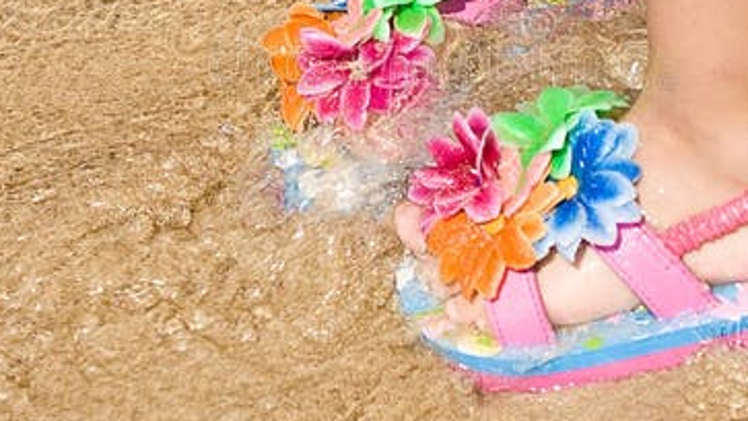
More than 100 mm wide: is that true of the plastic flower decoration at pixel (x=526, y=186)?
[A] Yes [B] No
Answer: B
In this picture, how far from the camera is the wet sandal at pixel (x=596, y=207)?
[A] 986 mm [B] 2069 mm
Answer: A
